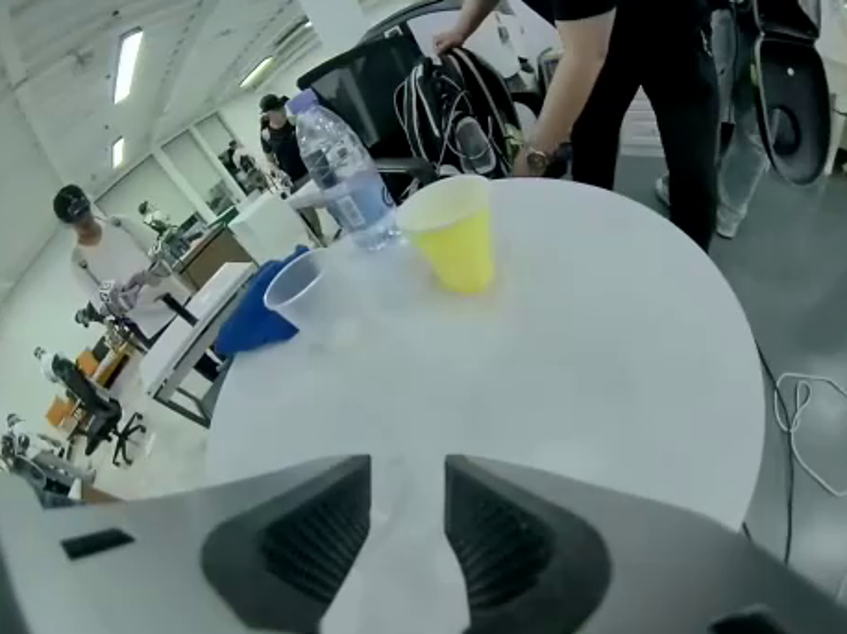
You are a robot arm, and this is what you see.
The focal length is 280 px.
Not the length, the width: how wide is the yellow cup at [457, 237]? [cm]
Around 6.0 cm across.

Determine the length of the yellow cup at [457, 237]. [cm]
Best guess, 8.9 cm.

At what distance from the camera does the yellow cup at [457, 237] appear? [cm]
It's roughly 18.3 cm from the lens.

